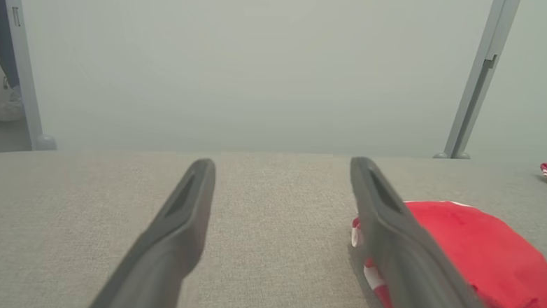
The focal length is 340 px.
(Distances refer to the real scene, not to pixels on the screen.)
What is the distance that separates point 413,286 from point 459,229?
254 mm

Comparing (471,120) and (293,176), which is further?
(471,120)

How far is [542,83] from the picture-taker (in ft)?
2.735

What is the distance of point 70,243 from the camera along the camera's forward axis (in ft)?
0.972

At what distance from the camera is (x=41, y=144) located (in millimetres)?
751

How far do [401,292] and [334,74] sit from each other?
72.3 centimetres

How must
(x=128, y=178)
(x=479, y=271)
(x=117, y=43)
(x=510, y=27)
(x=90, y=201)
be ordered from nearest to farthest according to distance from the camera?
1. (x=479, y=271)
2. (x=90, y=201)
3. (x=128, y=178)
4. (x=117, y=43)
5. (x=510, y=27)

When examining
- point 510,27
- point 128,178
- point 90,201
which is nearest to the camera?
point 90,201

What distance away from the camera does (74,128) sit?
74.2cm

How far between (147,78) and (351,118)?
0.459m

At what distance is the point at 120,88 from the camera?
71.5 cm

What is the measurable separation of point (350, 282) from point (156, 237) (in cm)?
23.9

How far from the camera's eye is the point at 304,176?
0.436m

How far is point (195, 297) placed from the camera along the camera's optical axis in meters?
0.258

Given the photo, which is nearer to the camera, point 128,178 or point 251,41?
point 128,178

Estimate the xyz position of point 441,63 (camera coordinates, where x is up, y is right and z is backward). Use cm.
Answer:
(21.0, 39.1, -77.4)

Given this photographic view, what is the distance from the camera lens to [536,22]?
2.498ft

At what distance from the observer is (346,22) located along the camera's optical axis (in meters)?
0.706

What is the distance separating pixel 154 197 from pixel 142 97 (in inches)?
16.75

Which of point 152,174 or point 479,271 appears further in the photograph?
point 152,174

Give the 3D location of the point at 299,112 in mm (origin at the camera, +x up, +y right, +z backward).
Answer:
(95, 59, -785)

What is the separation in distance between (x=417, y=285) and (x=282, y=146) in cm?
75.5

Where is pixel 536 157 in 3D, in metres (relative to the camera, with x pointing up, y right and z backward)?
(-0.010, 0.743, -0.927)
